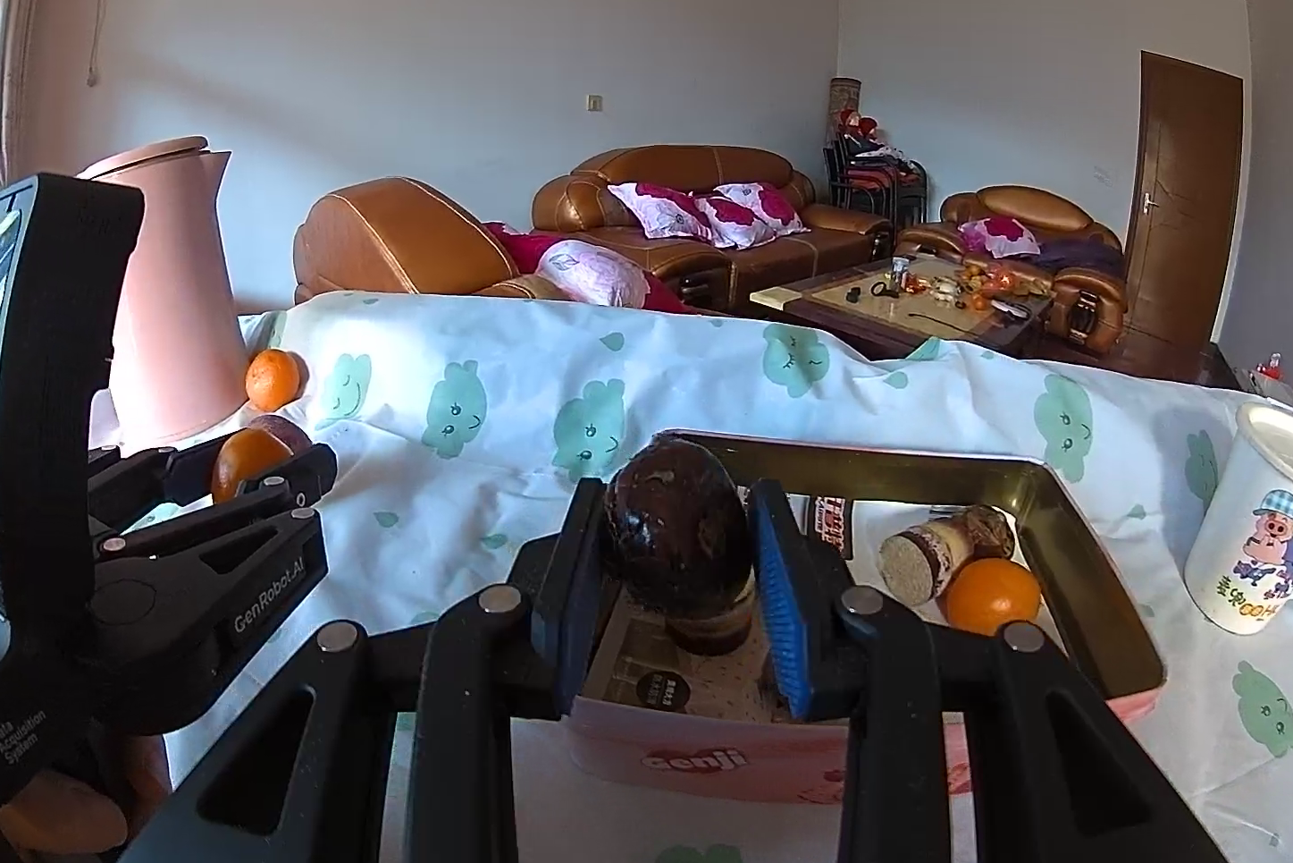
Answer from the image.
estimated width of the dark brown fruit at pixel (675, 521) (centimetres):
2.9
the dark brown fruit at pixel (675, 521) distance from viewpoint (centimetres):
10.2
